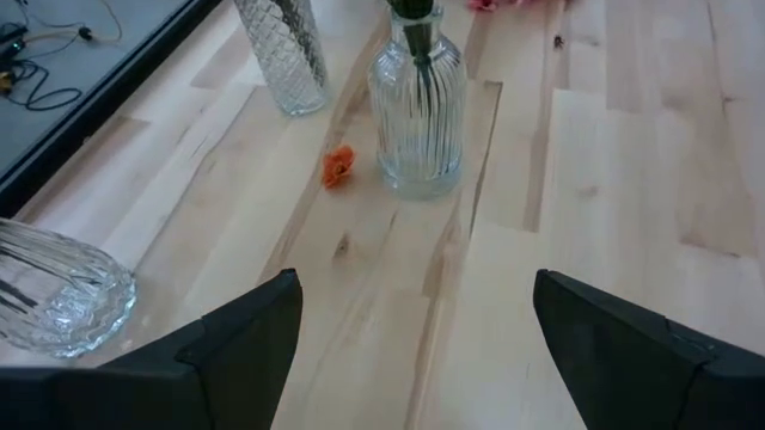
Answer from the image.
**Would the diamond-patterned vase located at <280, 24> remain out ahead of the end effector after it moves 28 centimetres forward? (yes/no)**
No.

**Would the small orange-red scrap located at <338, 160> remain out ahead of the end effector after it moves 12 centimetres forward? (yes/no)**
Yes.

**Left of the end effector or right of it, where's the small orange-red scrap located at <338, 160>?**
left

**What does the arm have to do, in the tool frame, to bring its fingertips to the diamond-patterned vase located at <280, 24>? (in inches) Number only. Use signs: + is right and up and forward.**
(-3.5, 3.7, 8.8)

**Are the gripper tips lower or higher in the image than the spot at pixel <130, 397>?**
Higher.

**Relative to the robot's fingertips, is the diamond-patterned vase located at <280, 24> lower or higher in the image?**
Higher.

